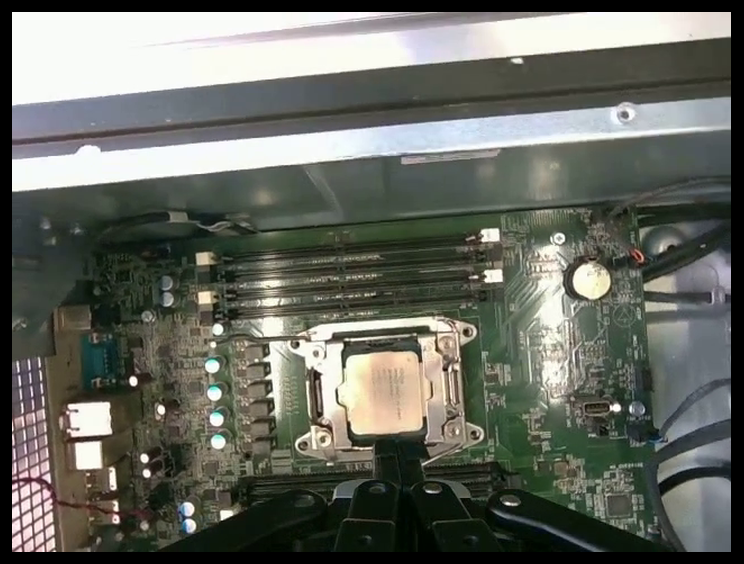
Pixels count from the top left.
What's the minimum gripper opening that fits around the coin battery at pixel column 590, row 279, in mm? 24 mm
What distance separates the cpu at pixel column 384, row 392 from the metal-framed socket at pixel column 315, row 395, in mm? 37 mm
